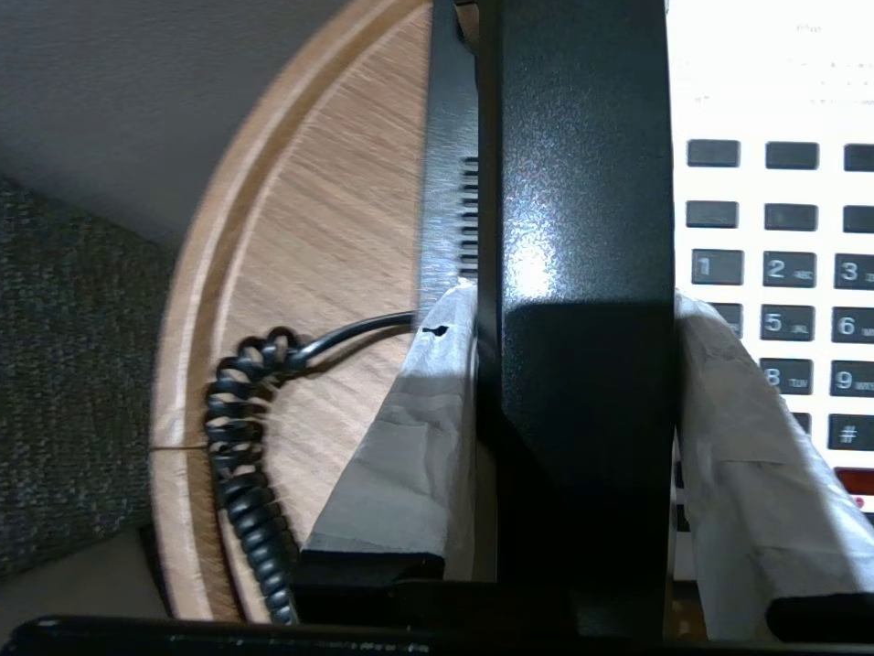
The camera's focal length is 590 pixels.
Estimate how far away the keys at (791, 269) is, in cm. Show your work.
Real size ~ 1.5 cm
Opposite edges: (763, 269), (815, 270)
Size in the image = sqrt((815 - 763)**2 + (270 - 269)**2) = 52 px
Distance = focal length * real size / size in the image = 590 * 1.5 / 52 = 17.0 cm
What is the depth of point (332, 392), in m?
0.21
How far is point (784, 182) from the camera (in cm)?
16.7
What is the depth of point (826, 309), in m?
0.17
